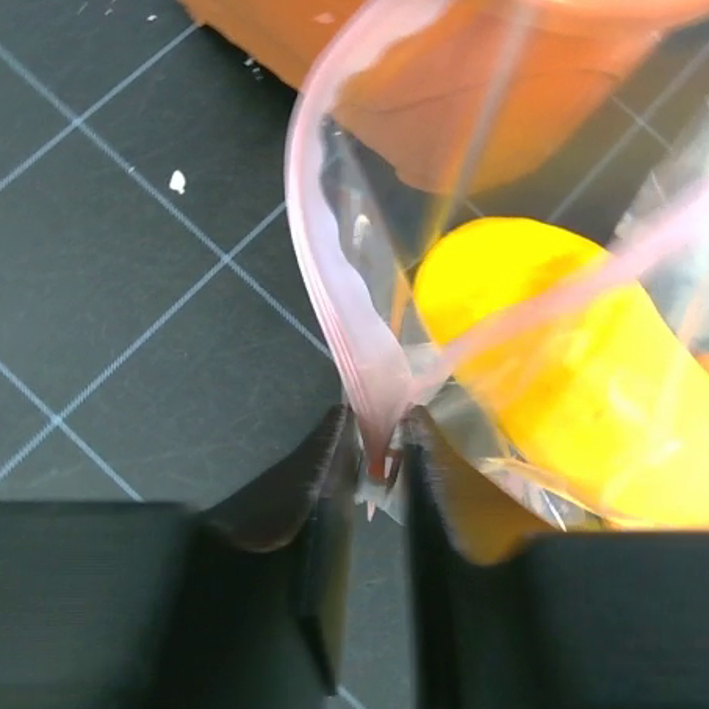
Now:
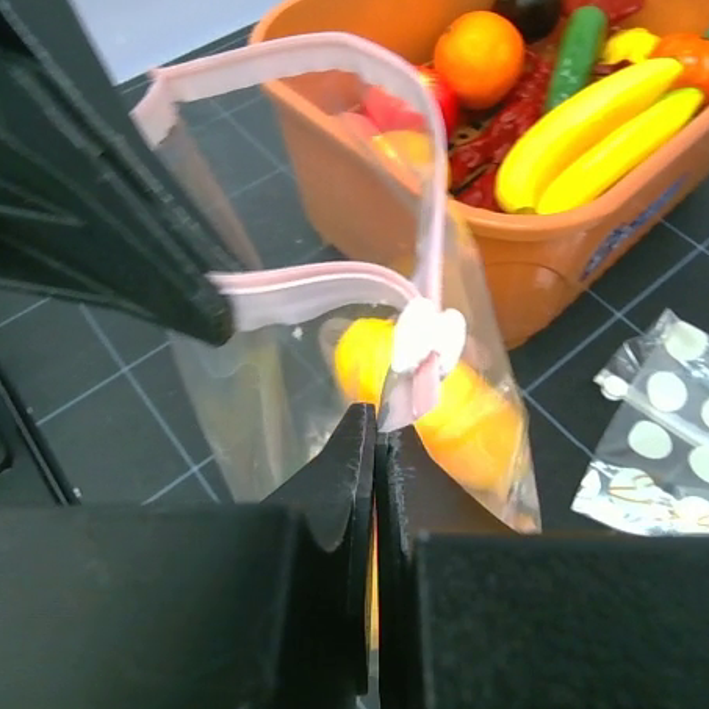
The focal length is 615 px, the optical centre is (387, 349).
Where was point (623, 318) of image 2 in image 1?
[646, 126]
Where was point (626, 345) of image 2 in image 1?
[654, 173]
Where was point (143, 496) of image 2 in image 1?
out of view
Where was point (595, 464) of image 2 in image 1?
hidden
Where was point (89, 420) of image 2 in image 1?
out of view
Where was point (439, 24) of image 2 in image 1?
out of view
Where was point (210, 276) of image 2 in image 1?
moved
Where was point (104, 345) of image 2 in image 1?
out of view
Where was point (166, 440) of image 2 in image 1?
out of view
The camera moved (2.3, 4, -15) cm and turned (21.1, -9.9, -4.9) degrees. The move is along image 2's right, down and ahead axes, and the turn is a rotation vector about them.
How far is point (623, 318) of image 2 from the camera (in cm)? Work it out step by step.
In image 1: (646, 126)
Lens distortion: small
With the camera's turn undone = (646, 126) rotated by (-21.1, 9.9, 4.9) degrees = (773, 381)
Shift in x = 773 - 623 = 150 px
Pixels from centre = 773 - 387 = 386 px
Depth = (focal length · move right - pixels from centre · move ahead) / shift = (615 · 2.3 - 386 · (-15)) / 150 = (1414.5 - (-5790)) / 150 = 7204.5 / 150 = 48.0 cm
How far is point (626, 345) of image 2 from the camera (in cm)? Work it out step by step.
In image 1: (654, 173)
Lens distortion: small
With the camera's turn undone = (654, 173) rotated by (-21.1, 9.9, 4.9) degrees = (787, 429)
Shift in x = 787 - 626 = 161 px
Pixels from centre = 787 - 387 = 400 px
Depth = (focal length · move right - pixels from centre · move ahead) / shift = (615 · 2.3 - 400 · (-15)) / 161 = (1414.5 - (-6000)) / 161 = 7414.5 / 161 = 46.1 cm
